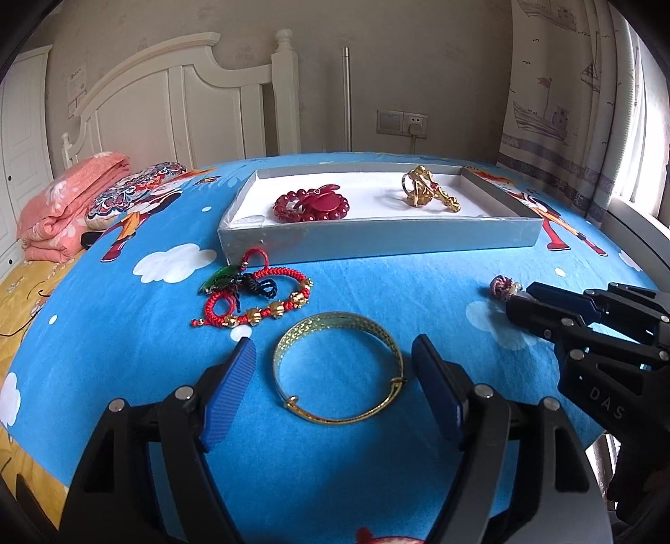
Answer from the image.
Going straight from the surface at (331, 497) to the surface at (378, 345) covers 3.1 inches.
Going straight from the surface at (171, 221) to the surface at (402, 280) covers 10.7 inches.
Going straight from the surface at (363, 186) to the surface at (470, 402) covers 11.3 inches.
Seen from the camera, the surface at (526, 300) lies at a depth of 4.8 inches.
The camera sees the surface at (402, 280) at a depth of 6.7 inches.
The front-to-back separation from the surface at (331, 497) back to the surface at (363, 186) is 9.4 inches.
